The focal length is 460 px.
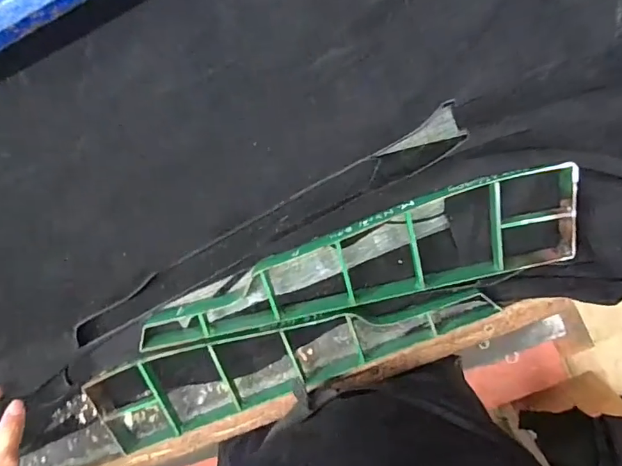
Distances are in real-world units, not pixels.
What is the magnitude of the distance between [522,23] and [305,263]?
0.318 meters

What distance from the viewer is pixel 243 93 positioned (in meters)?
0.494

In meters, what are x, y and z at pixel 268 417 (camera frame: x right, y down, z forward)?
(-0.050, 0.217, 0.541)

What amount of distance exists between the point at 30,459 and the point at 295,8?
65.4cm

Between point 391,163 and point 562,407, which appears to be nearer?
point 391,163

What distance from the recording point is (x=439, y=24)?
0.449 m

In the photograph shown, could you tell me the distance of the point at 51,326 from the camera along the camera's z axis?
0.543 meters

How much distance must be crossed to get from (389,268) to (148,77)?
1.116 feet

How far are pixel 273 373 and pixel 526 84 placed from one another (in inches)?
16.57

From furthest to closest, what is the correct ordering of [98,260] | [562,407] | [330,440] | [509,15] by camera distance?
1. [562,407]
2. [98,260]
3. [509,15]
4. [330,440]

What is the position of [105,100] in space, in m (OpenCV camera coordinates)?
(-0.227, -0.146, 0.506)

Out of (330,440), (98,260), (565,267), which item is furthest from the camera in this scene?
(98,260)

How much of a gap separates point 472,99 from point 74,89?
1.389 ft

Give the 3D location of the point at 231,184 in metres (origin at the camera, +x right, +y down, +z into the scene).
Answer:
(-0.089, -0.055, 0.516)

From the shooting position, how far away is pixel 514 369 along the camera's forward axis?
1.445 m

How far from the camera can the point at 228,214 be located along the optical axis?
522 mm

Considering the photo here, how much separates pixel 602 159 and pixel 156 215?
0.477 meters

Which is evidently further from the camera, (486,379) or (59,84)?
(486,379)

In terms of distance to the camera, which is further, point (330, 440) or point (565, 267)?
point (565, 267)

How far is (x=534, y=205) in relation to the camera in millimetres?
478

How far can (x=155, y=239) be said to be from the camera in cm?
53.4

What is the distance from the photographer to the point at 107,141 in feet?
1.694

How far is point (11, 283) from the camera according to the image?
0.555 m
